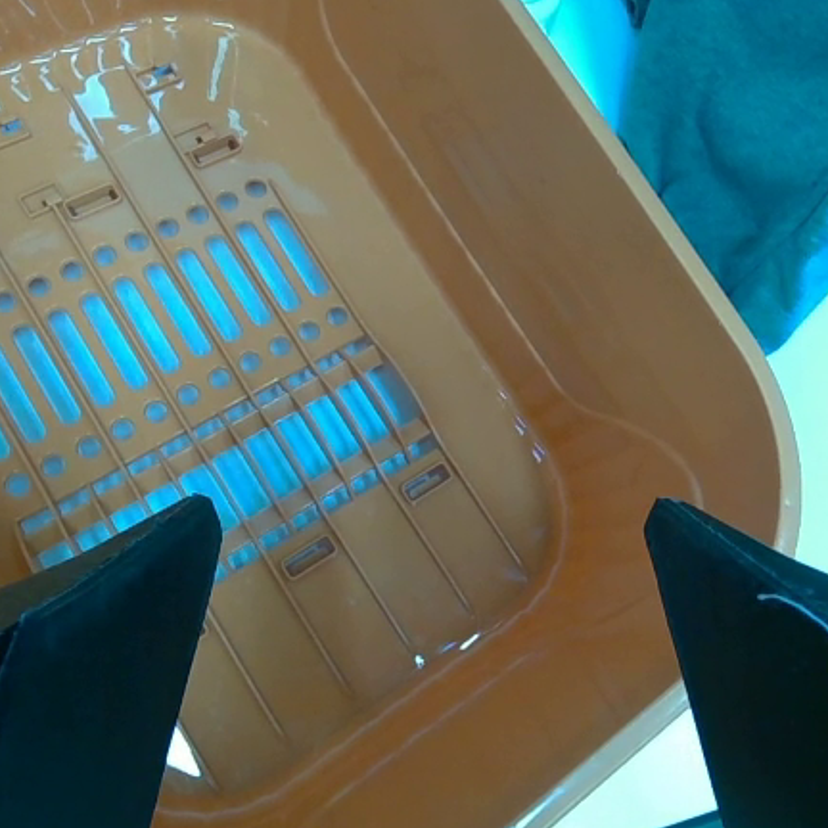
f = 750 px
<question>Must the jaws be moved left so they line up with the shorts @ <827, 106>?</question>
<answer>no</answer>
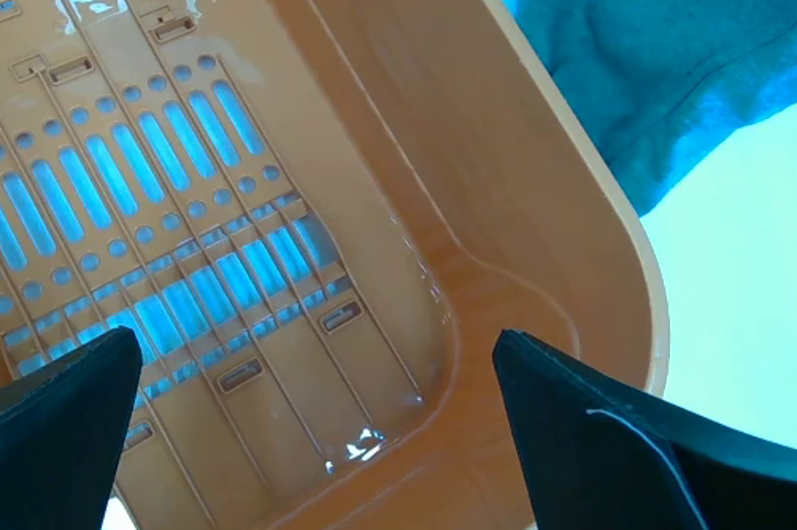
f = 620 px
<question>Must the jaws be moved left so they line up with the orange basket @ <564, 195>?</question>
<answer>no</answer>
